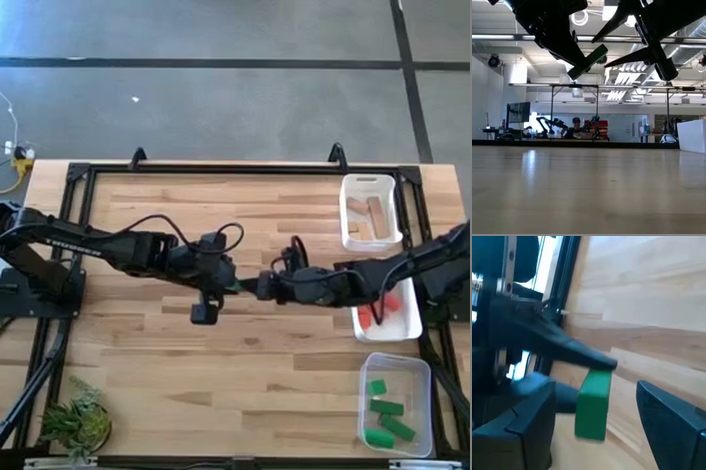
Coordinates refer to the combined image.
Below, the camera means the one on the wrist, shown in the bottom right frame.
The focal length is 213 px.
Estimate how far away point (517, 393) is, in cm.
15.0
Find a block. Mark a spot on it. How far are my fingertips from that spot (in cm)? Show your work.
Where the fingertips would meet: pixel (599, 390), depth ≈ 10.9 cm
Block: pixel (593, 404), depth ≈ 10.5 cm
Ahead = object depth - fingertip depth = 10.5 - 10.9 = -0.4 cm
Right of the fingertips ≈ -0.3 cm
Down from the fingertips ≈ 0.6 cm
Total distance = sqrt(ahead^2 + right^2 + down^2) = sqrt((-0.4)^2 + (-0.3)^2 + 0.6^2) = 0.8 cm
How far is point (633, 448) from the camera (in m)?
0.29
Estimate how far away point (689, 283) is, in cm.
26.5
